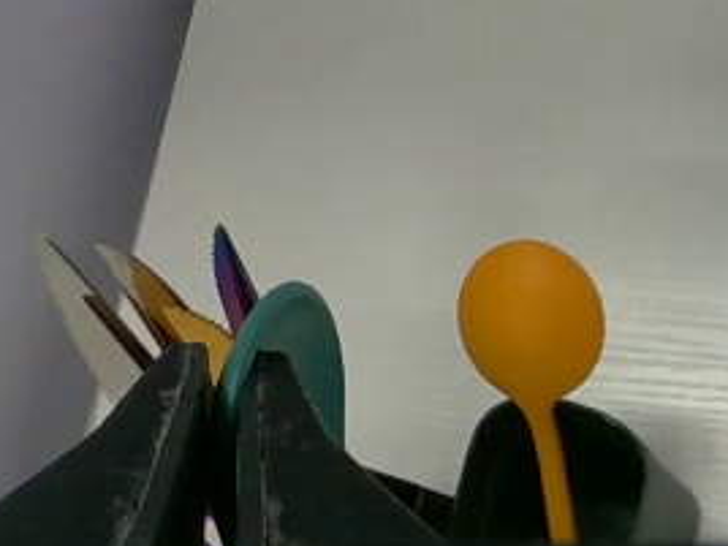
Operator: Which is at a greater distance from the camera, the point at column 9, row 167 or the yellow-orange spoon near column 528, row 321?
Robot: the point at column 9, row 167
Operator: Which is at a greater distance from the camera, the caddy near column 585, row 460 or the teal spoon near column 294, row 343?
Robot: the caddy
Operator: Which is at a greater distance from the camera, the point at column 541, row 142 or the point at column 262, row 324?
Robot: the point at column 541, row 142
Operator: Which is at a greater distance from the camera, the point at column 525, row 232 or the point at column 506, row 330?
Robot: the point at column 525, row 232
